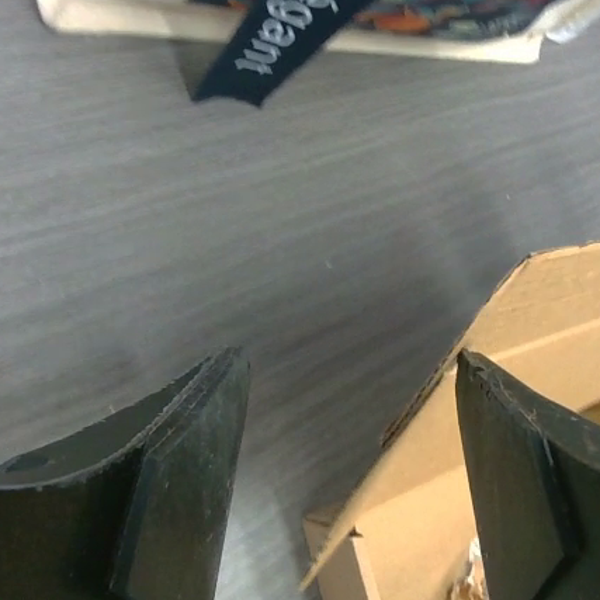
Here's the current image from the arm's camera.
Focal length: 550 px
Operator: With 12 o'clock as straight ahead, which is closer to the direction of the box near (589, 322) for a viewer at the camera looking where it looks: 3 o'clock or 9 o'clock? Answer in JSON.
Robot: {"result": "3 o'clock"}
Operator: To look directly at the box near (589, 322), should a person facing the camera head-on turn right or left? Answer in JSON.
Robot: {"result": "left"}
